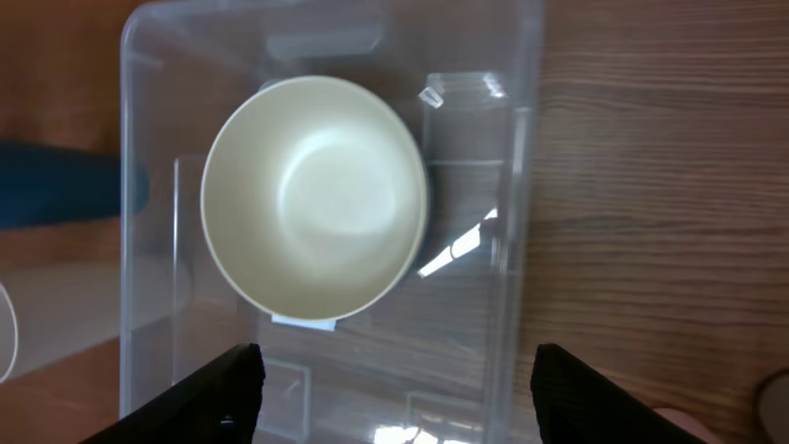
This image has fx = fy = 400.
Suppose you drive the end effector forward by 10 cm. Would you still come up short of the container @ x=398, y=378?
yes
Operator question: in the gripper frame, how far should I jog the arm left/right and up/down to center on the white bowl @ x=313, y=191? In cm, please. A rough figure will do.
7 cm to the left, 5 cm down
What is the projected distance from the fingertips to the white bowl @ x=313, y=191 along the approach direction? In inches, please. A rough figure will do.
10 in
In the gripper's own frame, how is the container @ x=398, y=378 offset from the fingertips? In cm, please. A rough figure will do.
1 cm to the right, 21 cm down, 20 cm forward
